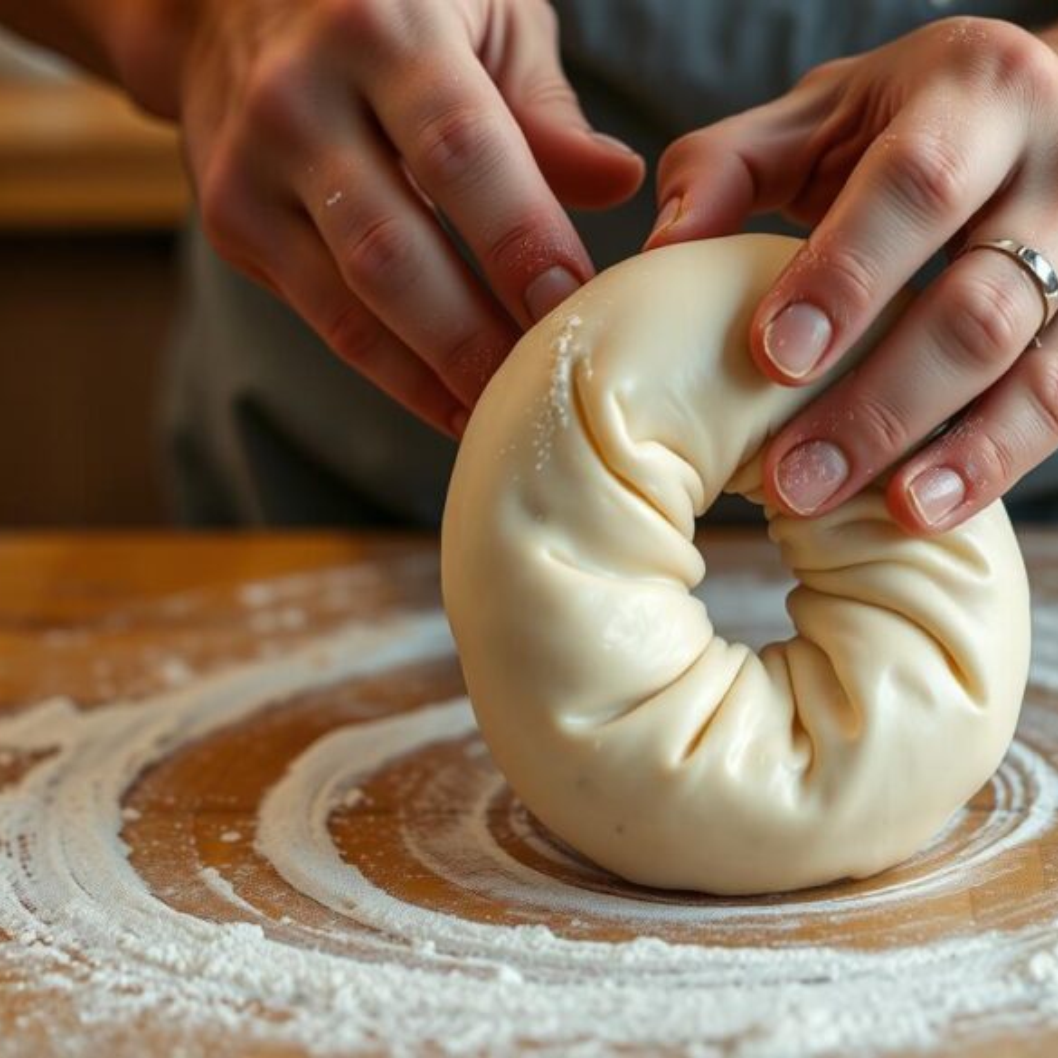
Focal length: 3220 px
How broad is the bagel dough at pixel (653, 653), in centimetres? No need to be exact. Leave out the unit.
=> 13
